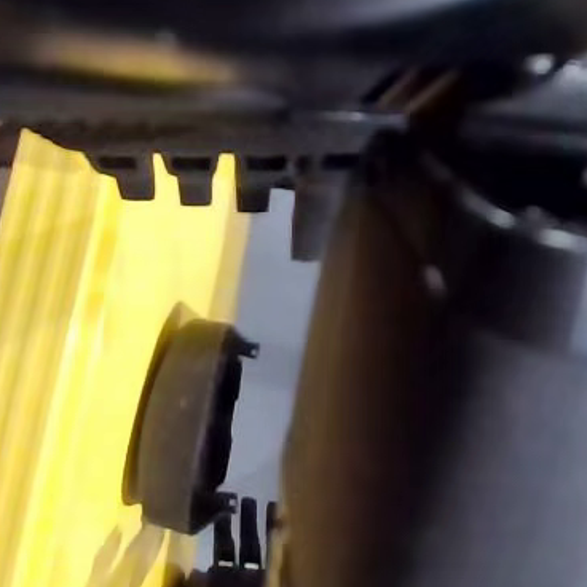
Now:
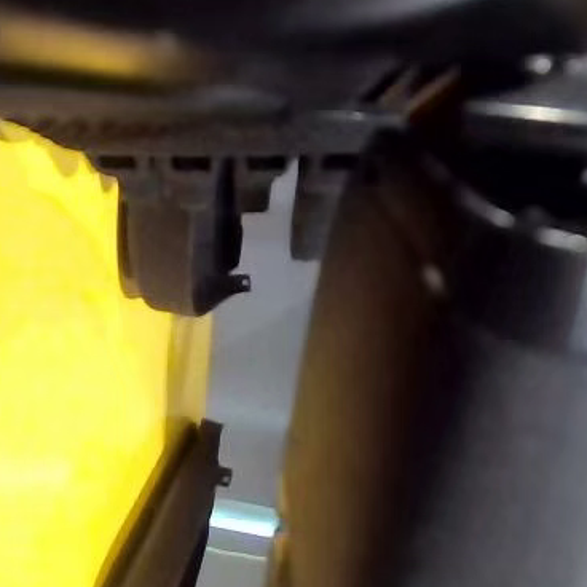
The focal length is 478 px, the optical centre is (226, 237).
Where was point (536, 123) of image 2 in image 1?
moved
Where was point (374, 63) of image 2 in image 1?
on the gripper
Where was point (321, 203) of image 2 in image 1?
on the gripper
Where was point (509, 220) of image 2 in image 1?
on the gripper
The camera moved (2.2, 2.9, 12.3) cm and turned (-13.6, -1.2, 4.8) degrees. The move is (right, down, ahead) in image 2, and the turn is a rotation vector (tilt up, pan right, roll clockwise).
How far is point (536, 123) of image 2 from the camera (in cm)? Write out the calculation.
In image 1: it moved, so can't triangulate
Estimated depth ≈ 5.3 cm
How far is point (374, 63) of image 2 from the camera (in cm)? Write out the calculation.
In image 1: it moves with the camera, so can't triangulate
Estimated depth ≈ 5.0 cm
